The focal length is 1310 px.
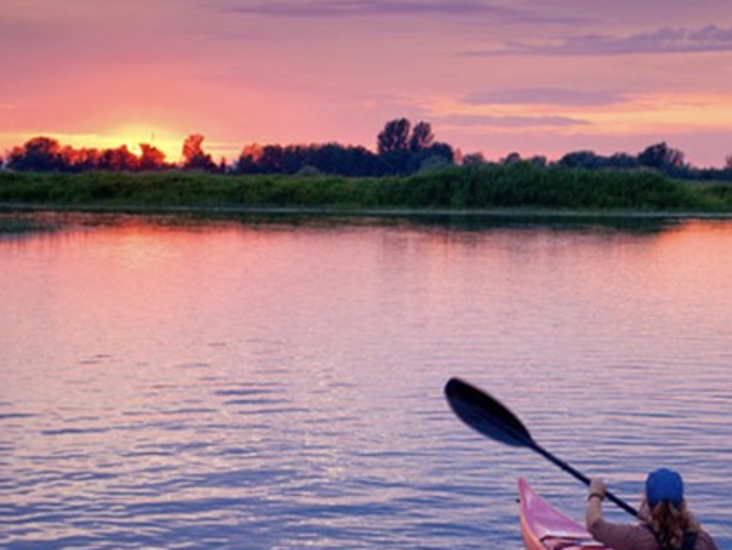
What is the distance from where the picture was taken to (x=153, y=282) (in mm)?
34693

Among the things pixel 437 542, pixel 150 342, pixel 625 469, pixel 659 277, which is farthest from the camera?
pixel 659 277

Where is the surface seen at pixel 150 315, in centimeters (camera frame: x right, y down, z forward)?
(-437, 85, 2734)

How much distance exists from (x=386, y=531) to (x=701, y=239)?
48.3 m

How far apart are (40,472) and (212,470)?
1734 millimetres

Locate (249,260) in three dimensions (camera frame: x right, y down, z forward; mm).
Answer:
(-3734, -461, 43134)

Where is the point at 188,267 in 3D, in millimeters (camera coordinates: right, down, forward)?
(-5261, -214, 40002)

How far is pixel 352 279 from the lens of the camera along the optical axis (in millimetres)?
36411

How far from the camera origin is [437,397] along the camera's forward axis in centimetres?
1823

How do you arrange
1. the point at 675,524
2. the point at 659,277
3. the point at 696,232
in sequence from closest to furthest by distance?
the point at 675,524, the point at 659,277, the point at 696,232

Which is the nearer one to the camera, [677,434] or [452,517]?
[452,517]

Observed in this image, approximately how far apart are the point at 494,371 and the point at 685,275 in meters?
19.2

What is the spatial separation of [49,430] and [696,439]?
25.1 ft

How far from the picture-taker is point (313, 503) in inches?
501

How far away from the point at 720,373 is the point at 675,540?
12.2 metres

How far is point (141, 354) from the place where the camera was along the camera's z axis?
72.2 feet

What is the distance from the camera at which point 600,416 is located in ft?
55.3

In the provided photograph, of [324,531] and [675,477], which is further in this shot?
[324,531]

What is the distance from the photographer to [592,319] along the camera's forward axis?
27.3 metres

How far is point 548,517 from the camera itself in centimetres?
1083

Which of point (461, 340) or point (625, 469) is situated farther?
point (461, 340)

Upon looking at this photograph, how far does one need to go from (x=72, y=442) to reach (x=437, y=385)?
236 inches

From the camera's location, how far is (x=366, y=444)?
1526 centimetres
